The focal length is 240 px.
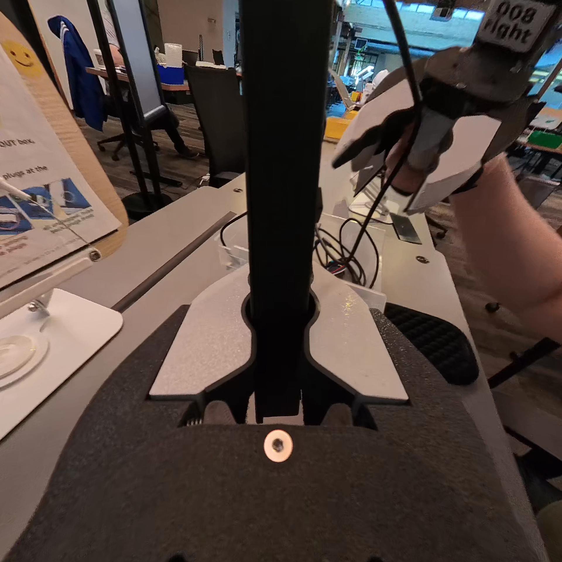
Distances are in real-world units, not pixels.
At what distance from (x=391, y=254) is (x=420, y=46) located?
23.009 ft

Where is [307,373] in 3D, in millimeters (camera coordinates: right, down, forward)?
(8, 28, 72)

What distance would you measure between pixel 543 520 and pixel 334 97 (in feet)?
17.372

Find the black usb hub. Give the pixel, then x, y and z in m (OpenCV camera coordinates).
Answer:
(282, 151), at (0.000, -0.034, 0.063)

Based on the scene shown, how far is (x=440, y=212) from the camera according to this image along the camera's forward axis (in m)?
2.805

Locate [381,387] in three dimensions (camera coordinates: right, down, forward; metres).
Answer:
(0.028, 0.030, 0.065)

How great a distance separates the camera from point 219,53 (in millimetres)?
3597

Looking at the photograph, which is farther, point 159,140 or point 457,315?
point 159,140

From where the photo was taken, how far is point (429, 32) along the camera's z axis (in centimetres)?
476.8

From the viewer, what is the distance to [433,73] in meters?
0.180

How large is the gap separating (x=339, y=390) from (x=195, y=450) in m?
0.038

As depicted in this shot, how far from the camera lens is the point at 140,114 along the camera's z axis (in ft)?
2.202

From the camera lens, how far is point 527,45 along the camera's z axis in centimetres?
16.7

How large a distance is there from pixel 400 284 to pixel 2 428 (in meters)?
0.641

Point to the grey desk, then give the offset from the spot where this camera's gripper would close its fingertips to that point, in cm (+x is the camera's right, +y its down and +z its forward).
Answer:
[170, 242], offset (-24.6, -7.7, 38.2)

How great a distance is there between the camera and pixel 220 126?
1195 mm

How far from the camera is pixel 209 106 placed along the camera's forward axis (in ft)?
3.658

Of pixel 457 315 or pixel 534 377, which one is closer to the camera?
pixel 457 315
